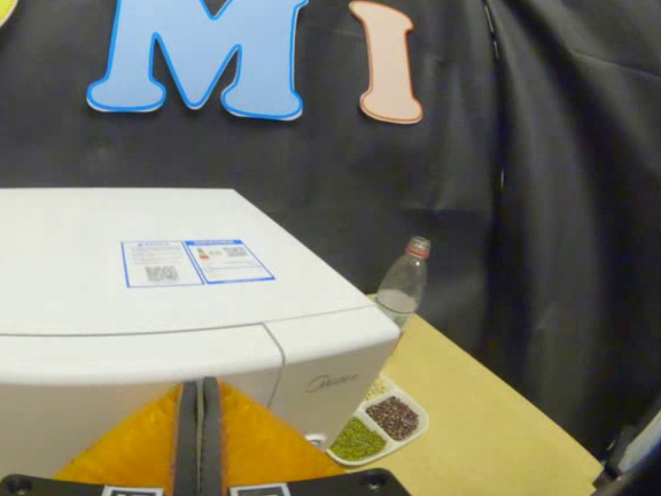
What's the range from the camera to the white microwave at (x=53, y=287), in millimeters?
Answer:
Looks like 153 mm.
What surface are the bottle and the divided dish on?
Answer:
They are on a pale yellow tabletop.
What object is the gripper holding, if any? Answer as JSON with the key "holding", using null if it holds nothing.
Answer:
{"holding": null}
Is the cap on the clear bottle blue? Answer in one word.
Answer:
No
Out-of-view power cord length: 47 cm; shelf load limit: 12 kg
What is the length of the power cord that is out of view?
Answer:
47 cm
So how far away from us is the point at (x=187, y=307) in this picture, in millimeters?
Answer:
176 mm from the camera.
